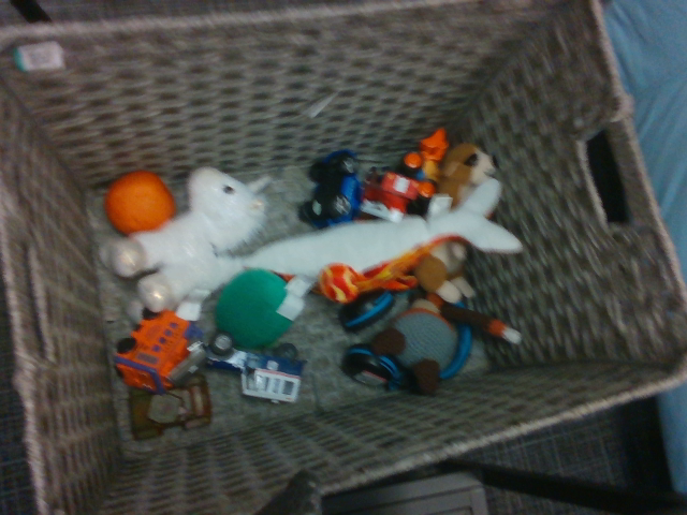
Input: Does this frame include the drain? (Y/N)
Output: N
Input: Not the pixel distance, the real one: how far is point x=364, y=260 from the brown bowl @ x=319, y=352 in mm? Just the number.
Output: brown bowl not found
Input: The toy car @ x=159, y=352 is how far from the camera in mm? Just the number.
Output: 823
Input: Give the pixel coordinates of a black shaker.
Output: no black shaker in view
Input: please estimate depth for point x=201, y=215
Report lengths in mm. Just the number.
Output: 879
